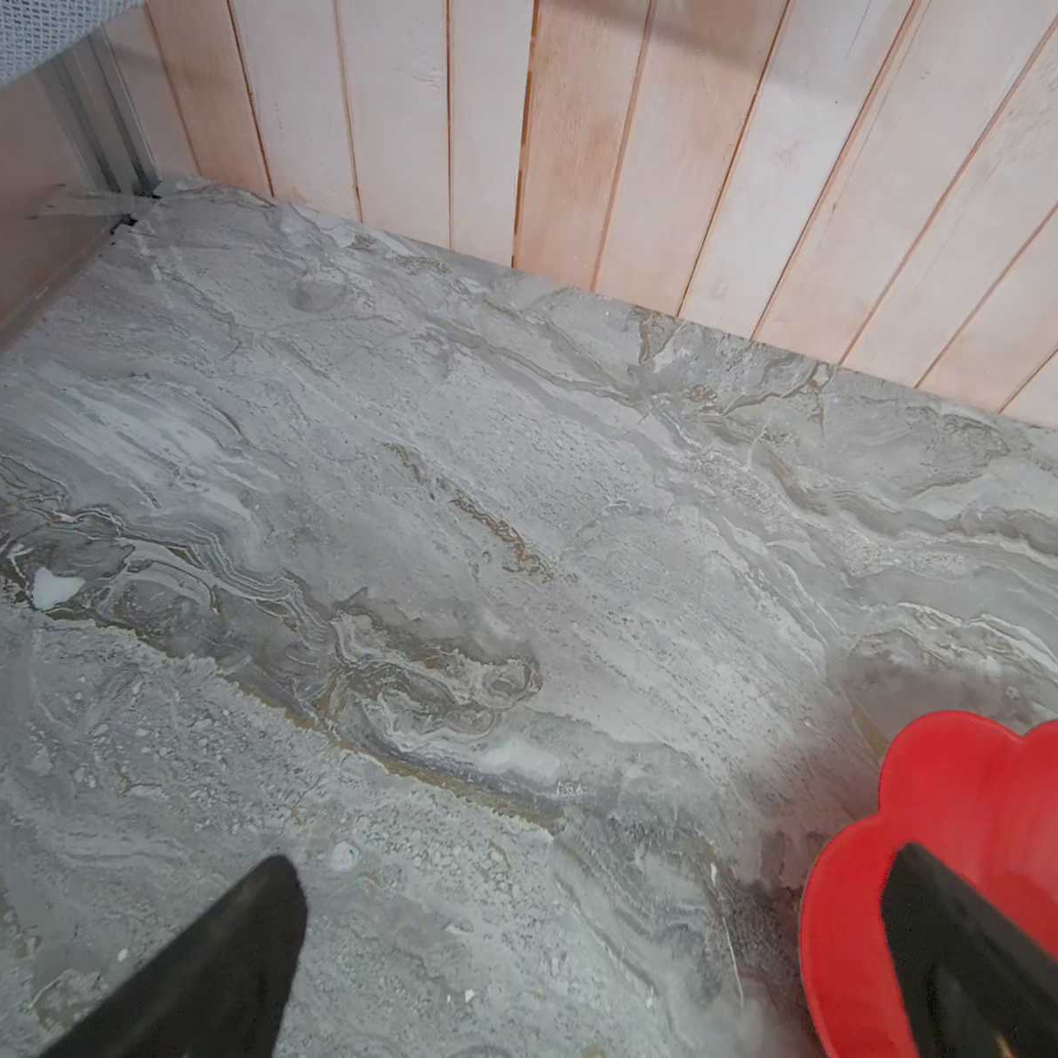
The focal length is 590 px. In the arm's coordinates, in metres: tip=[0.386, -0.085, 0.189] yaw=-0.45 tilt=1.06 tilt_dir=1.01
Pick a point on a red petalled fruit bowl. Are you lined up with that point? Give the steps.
Red petalled fruit bowl: pixel (1053, 813)
Where the gripper would land if lowered straight down: (505, 937)
Gap right in the image ≈ 0.258 m
Gap up in the image ≈ 0.045 m
Image right, in the arm's axes = (cos(yaw), sin(yaw)) = (cos(-0.45), sin(-0.45)) = (0.900, -0.435)
Image up, in the arm's axes = (-sin(yaw), cos(yaw)) = (0.435, 0.900)
Move = gap right · image right + gap up · image up = 0.258 · (0.900, -0.435) + 0.045 · (0.435, 0.900) = (0.252, -0.072) m
New position = tip + move = (0.386, -0.085) + (0.252, -0.072) = (0.638, -0.157) m
Distance to move = √(0.252² + (-0.072)²) = 0.262 m
Lined up (within 0.02 m)? 0.262 ≥ 0.02, so no
